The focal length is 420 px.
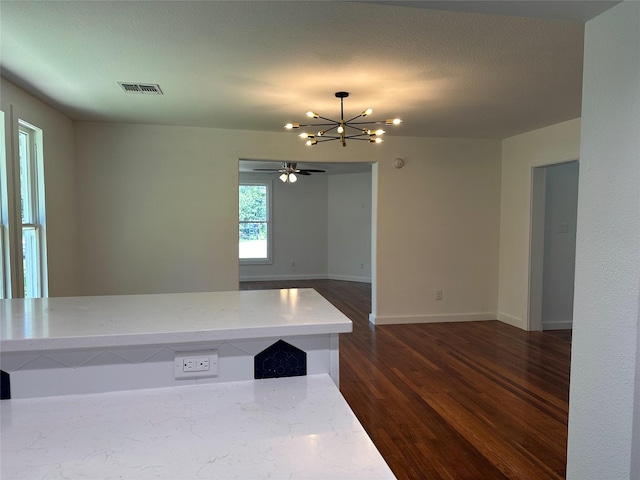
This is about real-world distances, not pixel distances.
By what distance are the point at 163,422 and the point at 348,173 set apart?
26.7ft

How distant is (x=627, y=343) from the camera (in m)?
1.37

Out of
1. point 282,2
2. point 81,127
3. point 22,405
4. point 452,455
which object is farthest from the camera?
point 81,127

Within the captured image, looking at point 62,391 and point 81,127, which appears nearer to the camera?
point 62,391

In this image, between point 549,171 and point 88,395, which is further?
point 549,171

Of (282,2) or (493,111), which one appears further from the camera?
(493,111)

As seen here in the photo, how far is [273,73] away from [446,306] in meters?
3.80

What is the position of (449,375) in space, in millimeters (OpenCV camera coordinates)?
(1104, 1155, 3588)

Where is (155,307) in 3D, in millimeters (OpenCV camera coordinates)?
(-547, 225, 1400)

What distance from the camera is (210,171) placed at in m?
4.84

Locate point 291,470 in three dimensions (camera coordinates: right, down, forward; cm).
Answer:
(-6, 45, 82)

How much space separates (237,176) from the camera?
4918 millimetres

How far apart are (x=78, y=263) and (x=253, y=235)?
4.63m

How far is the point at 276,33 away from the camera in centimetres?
230

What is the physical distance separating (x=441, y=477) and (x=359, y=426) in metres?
1.52

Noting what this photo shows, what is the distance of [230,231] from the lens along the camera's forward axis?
4.93 metres

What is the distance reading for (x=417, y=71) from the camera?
2881 millimetres

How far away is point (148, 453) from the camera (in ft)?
2.85

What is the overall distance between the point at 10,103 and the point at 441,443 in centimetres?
380

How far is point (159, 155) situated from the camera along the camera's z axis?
474 cm

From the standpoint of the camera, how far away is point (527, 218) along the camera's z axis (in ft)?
16.4

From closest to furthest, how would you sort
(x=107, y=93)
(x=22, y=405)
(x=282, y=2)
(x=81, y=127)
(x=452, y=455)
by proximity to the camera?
(x=22, y=405) < (x=282, y=2) < (x=452, y=455) < (x=107, y=93) < (x=81, y=127)

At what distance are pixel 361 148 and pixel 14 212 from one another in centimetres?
358
